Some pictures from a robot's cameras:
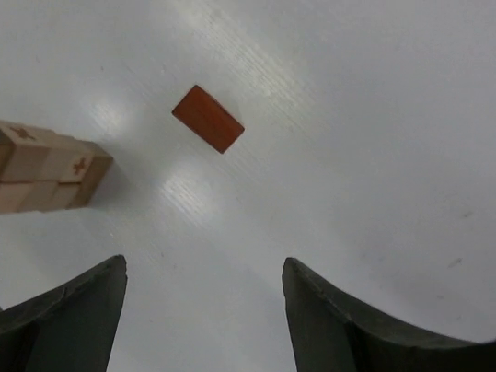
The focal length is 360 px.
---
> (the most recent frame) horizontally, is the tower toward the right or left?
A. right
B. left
B
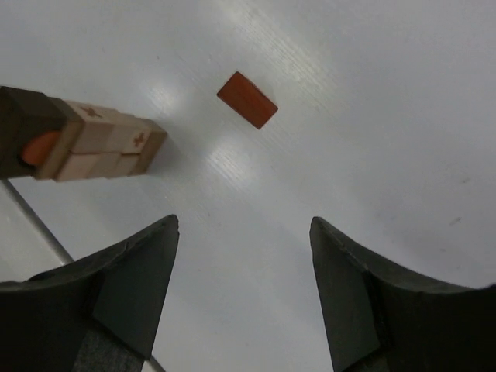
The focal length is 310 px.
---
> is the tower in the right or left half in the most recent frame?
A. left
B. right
A
